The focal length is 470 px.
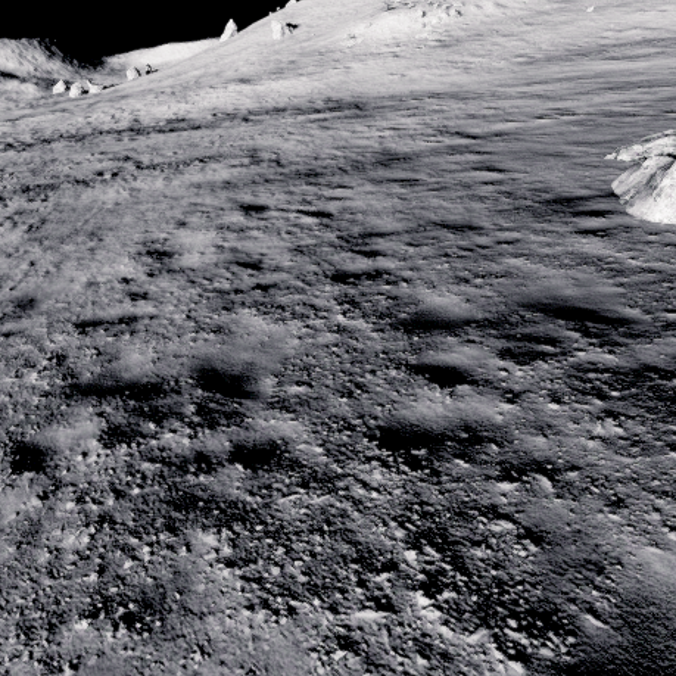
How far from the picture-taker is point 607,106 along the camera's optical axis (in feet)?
57.7

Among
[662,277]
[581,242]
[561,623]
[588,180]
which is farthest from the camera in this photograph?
[588,180]

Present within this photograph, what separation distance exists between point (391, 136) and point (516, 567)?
59.7 feet

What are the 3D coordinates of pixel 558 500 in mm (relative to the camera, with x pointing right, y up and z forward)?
(1470, -1078, 3139)

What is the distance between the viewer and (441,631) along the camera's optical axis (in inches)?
99.3

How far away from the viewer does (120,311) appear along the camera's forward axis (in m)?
7.76

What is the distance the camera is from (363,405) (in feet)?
14.6

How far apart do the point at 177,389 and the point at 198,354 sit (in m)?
0.83

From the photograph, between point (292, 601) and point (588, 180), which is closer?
point (292, 601)

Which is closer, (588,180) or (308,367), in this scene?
(308,367)

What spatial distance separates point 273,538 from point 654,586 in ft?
7.43

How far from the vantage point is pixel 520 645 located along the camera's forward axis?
2391 millimetres

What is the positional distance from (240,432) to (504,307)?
3.56 meters

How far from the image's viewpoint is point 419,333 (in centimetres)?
561

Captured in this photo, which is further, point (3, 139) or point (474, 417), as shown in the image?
point (3, 139)

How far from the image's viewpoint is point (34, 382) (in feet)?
20.0

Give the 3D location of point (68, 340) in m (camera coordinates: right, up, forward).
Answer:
(-4.01, -0.04, 7.04)

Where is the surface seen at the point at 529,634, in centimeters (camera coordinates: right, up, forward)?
(99, -152, 243)

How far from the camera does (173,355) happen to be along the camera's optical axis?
242 inches

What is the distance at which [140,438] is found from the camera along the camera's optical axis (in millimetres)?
4599

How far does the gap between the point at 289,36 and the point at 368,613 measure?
7724 cm

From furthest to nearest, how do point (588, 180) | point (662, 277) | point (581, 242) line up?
point (588, 180), point (581, 242), point (662, 277)

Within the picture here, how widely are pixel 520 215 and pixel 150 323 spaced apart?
6.95 meters
